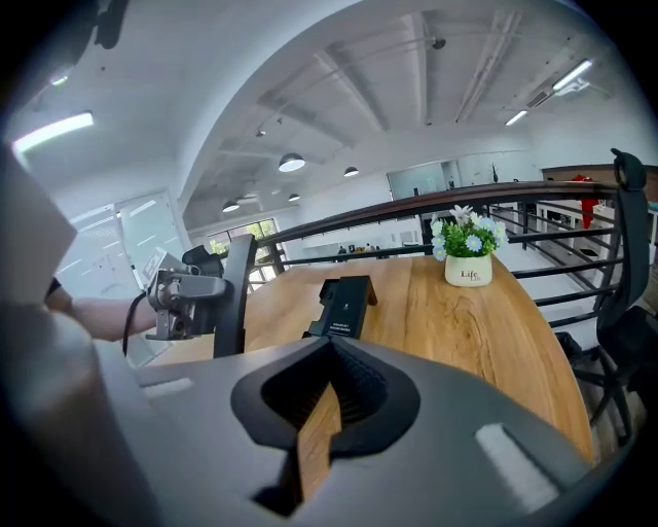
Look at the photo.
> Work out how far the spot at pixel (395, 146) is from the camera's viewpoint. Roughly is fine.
4.2 metres
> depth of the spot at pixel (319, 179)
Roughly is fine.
5.6 metres
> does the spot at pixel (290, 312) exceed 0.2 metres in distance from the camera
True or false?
True
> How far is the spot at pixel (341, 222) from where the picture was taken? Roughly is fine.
0.8 metres
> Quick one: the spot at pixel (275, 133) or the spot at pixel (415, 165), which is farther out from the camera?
The spot at pixel (415, 165)
